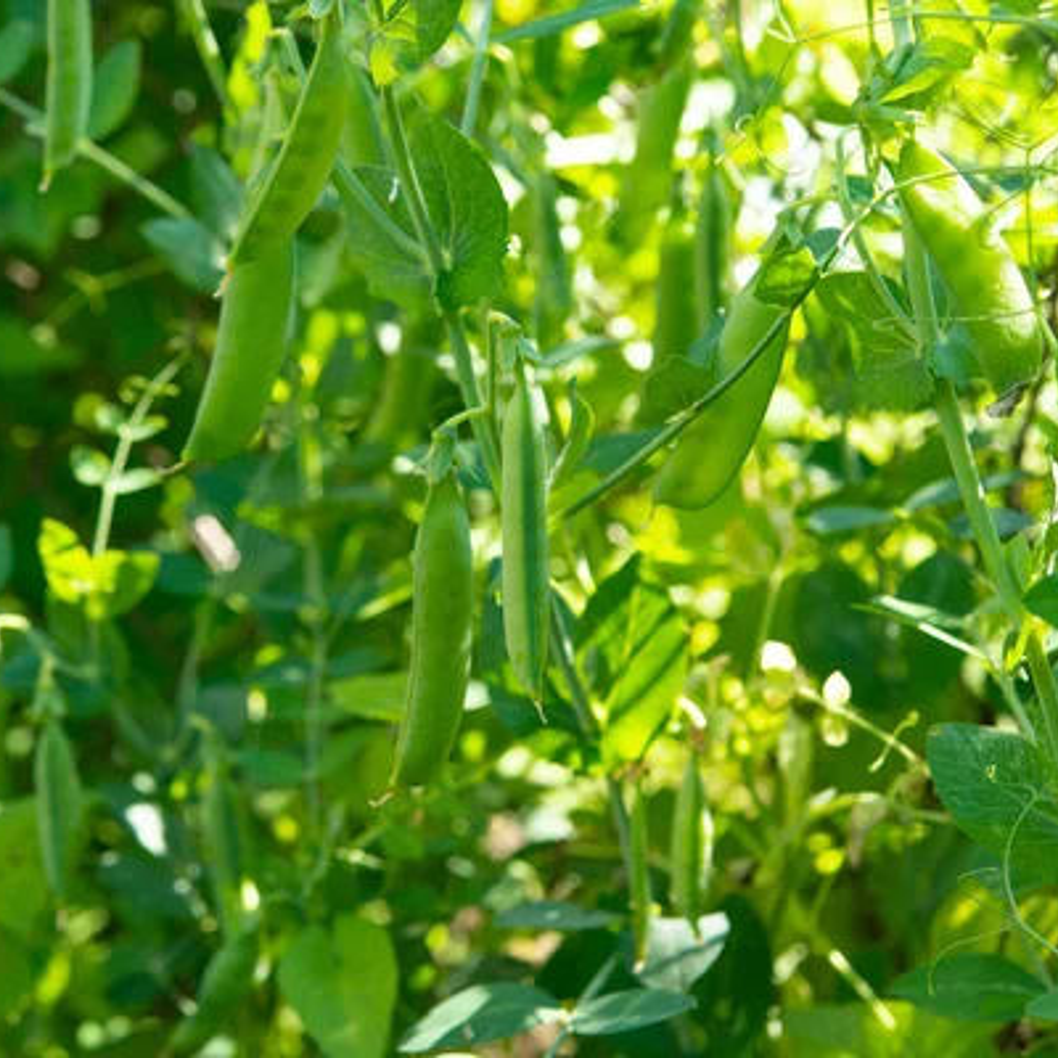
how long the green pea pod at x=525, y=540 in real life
7.4 cm

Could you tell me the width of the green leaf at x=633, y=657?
2.9 cm

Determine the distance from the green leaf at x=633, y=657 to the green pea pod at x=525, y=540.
14.5 cm

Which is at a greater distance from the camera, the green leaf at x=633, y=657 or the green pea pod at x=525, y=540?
the green leaf

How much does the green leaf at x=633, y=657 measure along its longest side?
5.5 cm

